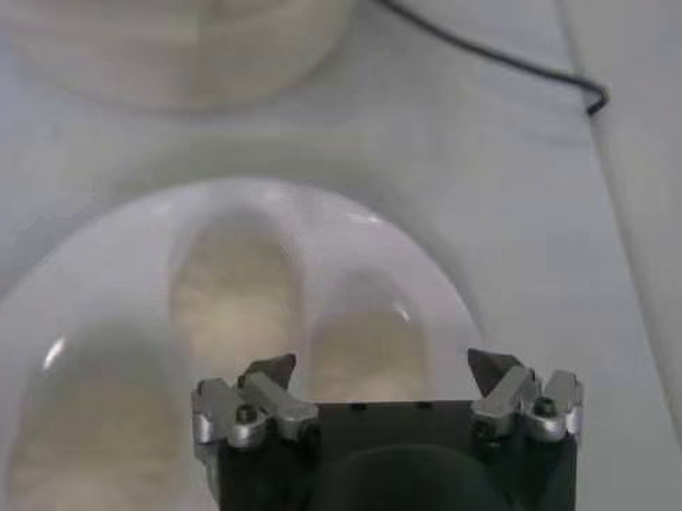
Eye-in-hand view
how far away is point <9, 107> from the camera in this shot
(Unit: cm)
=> roughly 32 centimeters
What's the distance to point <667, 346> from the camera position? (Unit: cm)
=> roughly 35 centimeters
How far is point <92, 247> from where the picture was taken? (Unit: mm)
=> roughly 287 millimeters
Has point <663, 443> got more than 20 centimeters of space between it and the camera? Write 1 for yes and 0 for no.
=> 1
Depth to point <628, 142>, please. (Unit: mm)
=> roughly 385 millimeters
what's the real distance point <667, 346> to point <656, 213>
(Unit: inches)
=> roughly 4 inches
